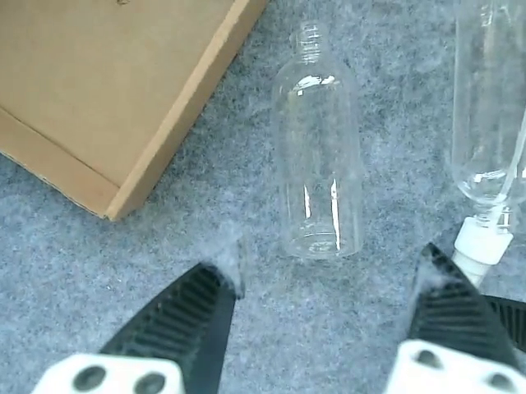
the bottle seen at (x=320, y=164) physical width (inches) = 1.8
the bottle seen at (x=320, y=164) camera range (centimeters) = 20.7
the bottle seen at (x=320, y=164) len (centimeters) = 13.1
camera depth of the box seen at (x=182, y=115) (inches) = 6.9
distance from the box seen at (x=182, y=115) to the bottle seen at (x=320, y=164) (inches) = 3.1
